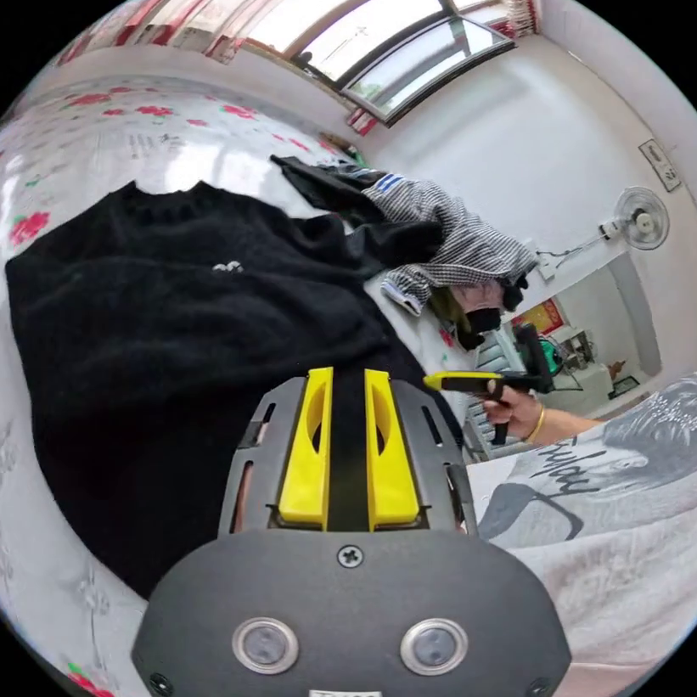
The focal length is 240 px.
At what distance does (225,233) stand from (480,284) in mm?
768

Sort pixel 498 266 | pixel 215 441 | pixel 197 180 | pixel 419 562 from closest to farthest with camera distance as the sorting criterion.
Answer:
pixel 419 562 → pixel 215 441 → pixel 197 180 → pixel 498 266

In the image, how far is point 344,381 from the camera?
317 millimetres

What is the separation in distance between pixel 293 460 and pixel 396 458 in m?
0.034

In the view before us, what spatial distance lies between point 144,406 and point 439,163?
7.412 feet

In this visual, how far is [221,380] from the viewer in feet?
0.662

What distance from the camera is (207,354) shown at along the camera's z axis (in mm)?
208

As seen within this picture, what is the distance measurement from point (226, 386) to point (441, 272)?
0.656 m

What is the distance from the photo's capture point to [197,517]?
13.7 centimetres

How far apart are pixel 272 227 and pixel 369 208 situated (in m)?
0.387

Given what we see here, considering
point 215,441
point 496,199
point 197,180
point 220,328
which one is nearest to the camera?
point 215,441

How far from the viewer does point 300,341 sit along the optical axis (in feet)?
0.970

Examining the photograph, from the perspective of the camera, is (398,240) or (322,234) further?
(398,240)

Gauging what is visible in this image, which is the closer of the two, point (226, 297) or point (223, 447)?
point (223, 447)

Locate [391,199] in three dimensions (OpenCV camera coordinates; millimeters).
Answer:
(130, -469, 661)

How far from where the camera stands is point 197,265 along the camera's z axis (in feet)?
0.848

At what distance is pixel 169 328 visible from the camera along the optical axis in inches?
7.67

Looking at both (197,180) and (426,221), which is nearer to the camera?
(197,180)

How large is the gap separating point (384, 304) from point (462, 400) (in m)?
0.339

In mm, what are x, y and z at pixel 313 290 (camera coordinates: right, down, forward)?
(-54, -89, 361)

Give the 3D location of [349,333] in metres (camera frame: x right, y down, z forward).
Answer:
(0.001, -0.024, 0.363)

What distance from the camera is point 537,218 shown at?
131.2 cm

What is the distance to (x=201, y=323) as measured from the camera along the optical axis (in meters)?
0.220
